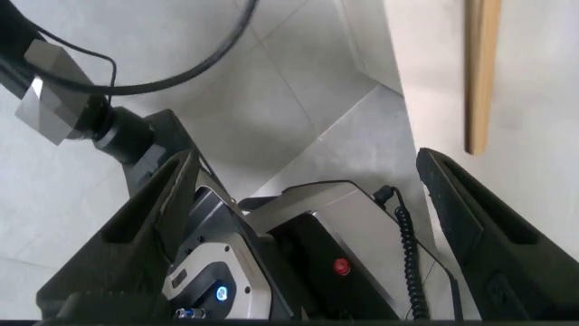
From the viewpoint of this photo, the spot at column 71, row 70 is 39 cm away.
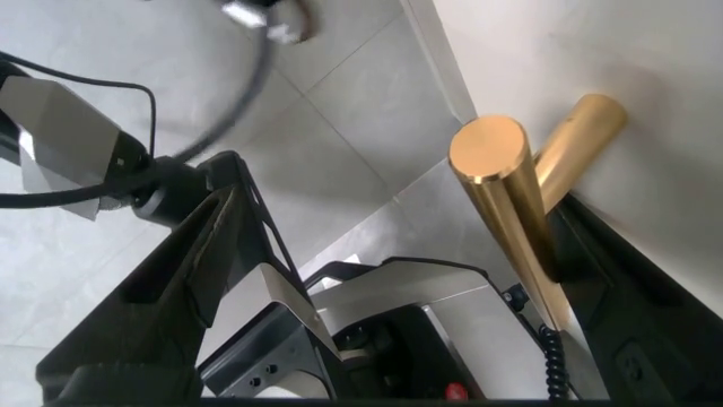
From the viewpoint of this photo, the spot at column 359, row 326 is 60 cm away.
